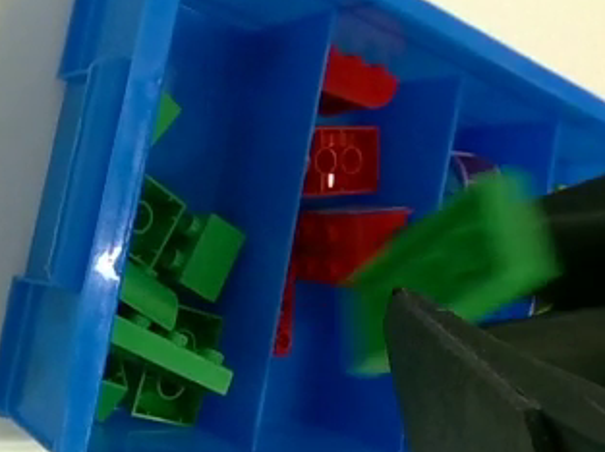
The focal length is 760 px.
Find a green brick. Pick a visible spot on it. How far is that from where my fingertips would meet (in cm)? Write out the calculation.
Where the fingertips would meet: pixel (179, 305), depth: about 14.9 cm
Green brick: pixel (480, 254), depth: about 19.6 cm
Ahead = object depth - fingertip depth = 19.6 - 14.9 = 4.7 cm
Right of the fingertips: about 7.6 cm
Down from the fingertips: about -0.7 cm
Distance = sqrt(ahead^2 + right^2 + down^2) = sqrt(4.7^2 + 7.6^2 + (-0.7)^2) = 9.0 cm
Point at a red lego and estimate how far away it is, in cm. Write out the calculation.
Location: (343, 167)
Edges: (340, 126), (340, 196)
Apparent span = 196 - 126 = 70 px
Actual span: about 3.3 cm
Distance = focal length * actual span / apparent span = 760 * 3.3 / 70 = 35.8 cm
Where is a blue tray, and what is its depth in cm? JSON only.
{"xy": [217, 8], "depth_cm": 32.9}
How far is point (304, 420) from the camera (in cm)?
37.5
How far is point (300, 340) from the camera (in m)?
0.375
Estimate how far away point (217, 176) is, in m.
0.343
